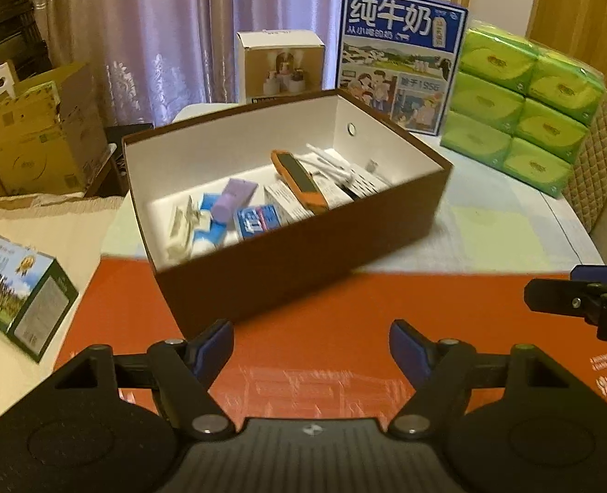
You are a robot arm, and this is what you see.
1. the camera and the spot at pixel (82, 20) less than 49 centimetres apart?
nope
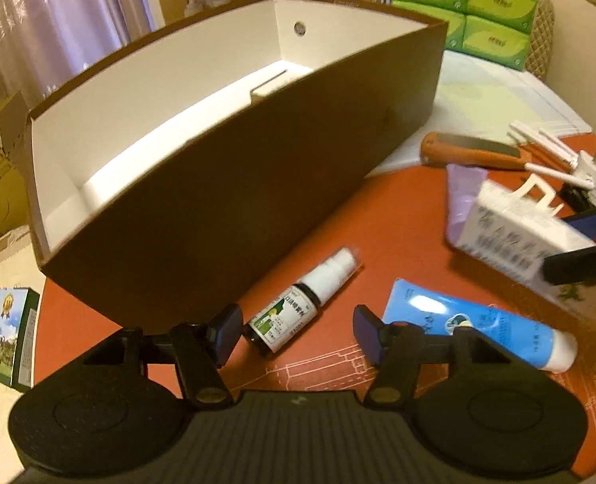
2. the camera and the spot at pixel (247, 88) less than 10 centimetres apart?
nope
